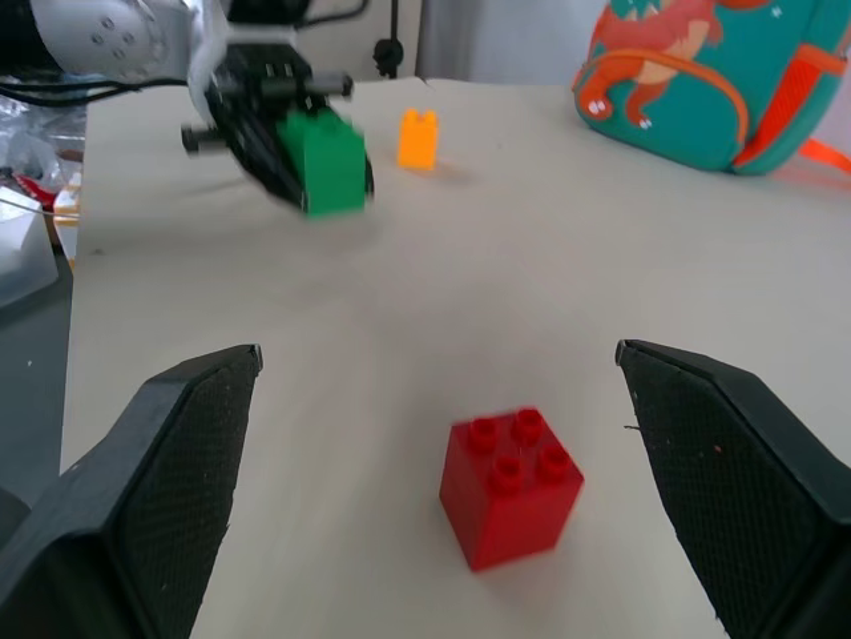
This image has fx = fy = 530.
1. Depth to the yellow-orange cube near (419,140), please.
0.442 m
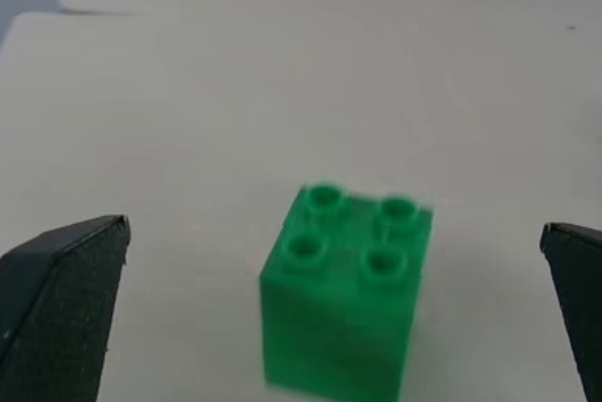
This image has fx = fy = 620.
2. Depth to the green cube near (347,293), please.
0.126 m
